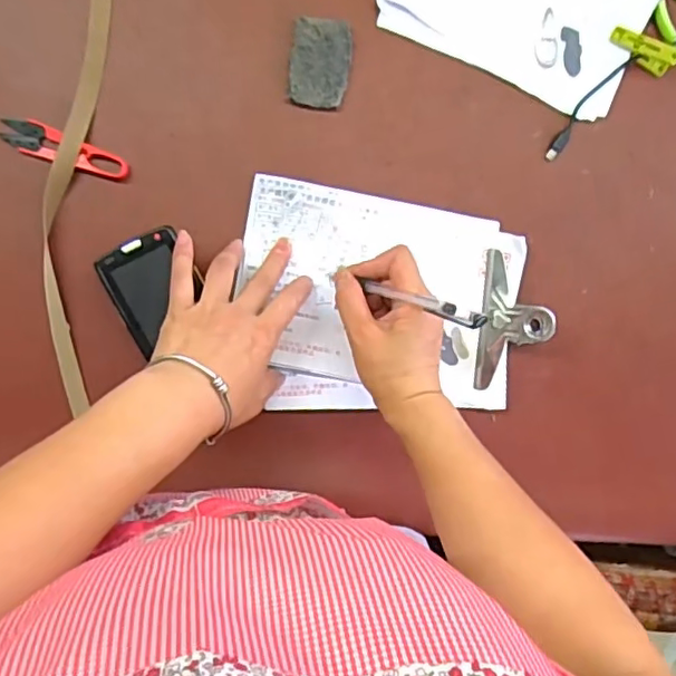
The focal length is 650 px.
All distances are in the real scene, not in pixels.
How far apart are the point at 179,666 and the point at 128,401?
0.21m

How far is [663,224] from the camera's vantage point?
57.2cm

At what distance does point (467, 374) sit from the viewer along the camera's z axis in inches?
21.97

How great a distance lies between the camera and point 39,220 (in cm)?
50.4

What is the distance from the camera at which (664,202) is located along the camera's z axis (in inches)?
22.51

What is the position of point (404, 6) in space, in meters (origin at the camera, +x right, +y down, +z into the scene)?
(0.054, -0.269, 0.525)

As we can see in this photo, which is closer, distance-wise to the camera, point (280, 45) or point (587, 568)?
point (587, 568)

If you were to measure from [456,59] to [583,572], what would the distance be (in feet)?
1.32

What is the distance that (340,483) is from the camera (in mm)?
585

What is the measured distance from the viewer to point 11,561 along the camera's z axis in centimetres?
29.8

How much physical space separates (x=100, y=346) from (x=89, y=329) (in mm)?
16

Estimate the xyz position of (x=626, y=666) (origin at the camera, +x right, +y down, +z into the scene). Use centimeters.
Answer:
(15.9, 18.2, 35.9)

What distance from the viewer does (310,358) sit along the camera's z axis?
0.54 meters

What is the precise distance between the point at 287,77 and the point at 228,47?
0.168 ft

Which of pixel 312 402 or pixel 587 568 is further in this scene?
pixel 312 402

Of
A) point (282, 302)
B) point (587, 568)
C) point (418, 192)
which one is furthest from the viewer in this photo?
point (418, 192)

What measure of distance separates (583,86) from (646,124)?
0.07 metres

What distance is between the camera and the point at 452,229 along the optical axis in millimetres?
550

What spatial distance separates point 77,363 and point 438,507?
1.020 feet

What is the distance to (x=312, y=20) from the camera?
51.4cm

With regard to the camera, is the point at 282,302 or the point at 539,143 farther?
the point at 539,143

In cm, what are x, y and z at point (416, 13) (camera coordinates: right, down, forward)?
(6.4, -26.3, 52.7)

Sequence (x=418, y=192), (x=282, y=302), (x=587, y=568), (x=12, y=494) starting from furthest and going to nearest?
(x=418, y=192) > (x=282, y=302) > (x=587, y=568) > (x=12, y=494)
